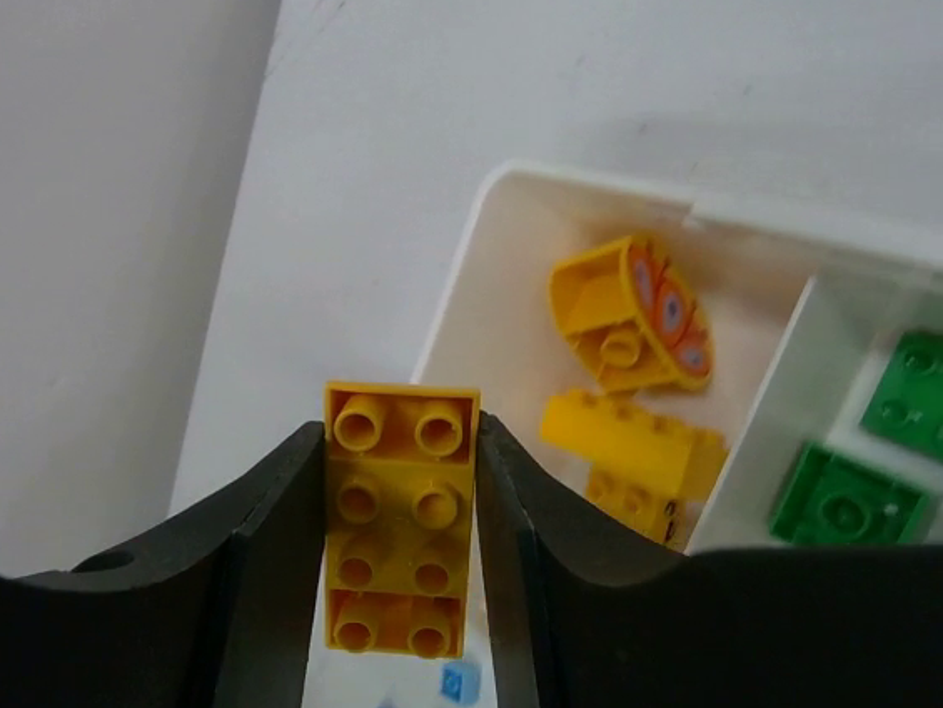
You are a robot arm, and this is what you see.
the small light-blue brick at (461, 677) lateral displacement: right 2cm
the green brick at (840, 501) lateral offset from jaws: right 12cm
the small light-blue brick at (461, 677) depth value: 30cm
